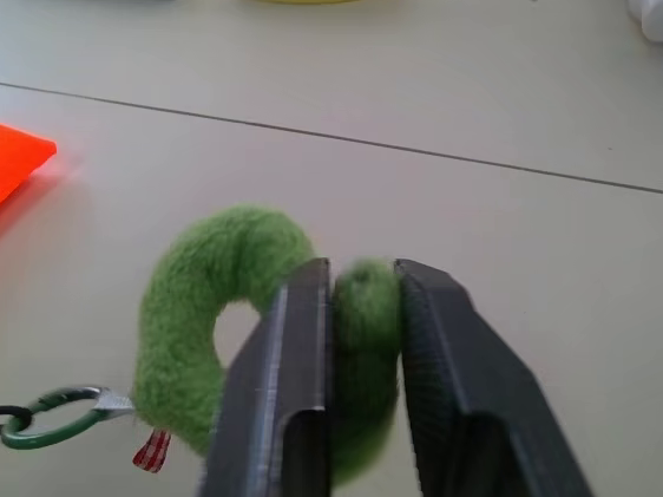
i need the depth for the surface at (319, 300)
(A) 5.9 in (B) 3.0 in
(B)
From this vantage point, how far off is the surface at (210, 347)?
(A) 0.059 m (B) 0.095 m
(B)
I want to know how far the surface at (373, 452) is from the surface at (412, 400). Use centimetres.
1.7 cm.
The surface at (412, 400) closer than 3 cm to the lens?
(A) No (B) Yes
(A)
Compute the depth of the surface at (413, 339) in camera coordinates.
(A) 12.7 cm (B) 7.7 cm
(B)
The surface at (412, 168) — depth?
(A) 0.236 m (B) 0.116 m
(A)
